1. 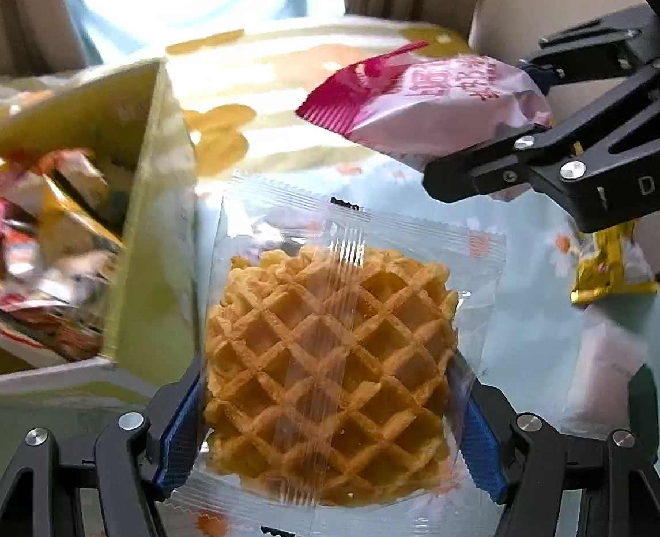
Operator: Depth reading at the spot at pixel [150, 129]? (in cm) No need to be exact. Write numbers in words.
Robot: Nineteen centimetres.
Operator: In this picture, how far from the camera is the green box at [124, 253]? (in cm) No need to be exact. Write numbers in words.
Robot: Fifteen centimetres.
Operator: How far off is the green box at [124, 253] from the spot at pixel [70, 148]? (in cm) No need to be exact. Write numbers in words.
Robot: Twenty-four centimetres.
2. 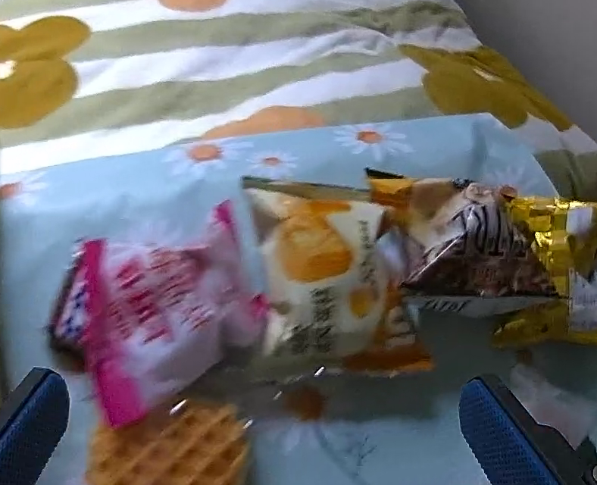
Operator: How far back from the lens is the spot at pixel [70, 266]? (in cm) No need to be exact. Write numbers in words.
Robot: Twenty-six centimetres.
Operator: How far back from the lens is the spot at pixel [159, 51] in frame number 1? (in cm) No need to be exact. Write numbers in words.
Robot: Ninety centimetres.
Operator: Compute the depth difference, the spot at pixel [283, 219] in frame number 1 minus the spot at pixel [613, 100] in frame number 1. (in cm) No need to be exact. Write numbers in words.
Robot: Five centimetres.
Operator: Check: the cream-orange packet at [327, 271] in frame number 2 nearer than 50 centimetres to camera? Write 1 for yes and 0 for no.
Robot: 1
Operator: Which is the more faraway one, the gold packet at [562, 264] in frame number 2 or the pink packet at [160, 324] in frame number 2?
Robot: The gold packet.
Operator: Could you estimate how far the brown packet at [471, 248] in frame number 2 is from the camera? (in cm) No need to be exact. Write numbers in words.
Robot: Twenty-six centimetres.
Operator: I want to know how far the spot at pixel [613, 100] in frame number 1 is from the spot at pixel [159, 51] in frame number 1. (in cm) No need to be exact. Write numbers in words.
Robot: One hundred twenty-three centimetres.
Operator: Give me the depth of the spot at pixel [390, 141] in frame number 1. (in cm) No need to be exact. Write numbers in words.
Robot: Twelve centimetres.
